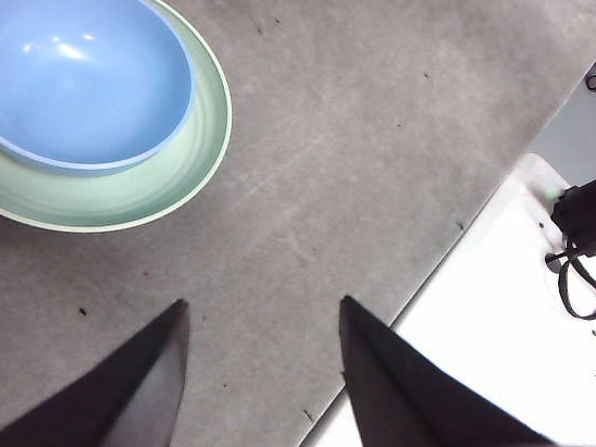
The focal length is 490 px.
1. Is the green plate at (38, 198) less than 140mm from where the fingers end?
No.
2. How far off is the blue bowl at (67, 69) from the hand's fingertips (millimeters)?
Approximately 288mm.
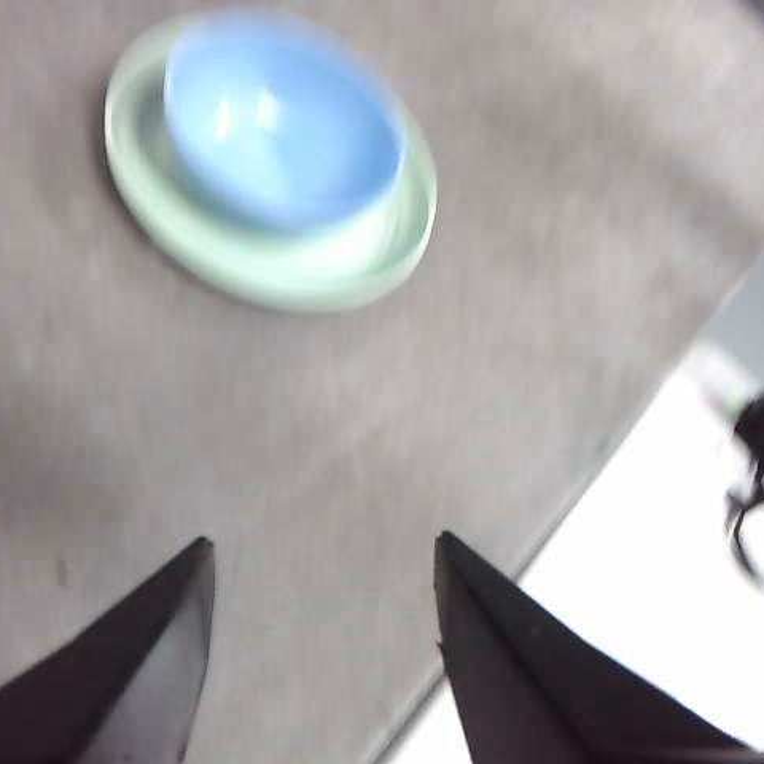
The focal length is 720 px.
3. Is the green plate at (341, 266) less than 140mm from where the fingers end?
No.
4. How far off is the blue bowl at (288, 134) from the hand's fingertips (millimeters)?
Approximately 381mm.
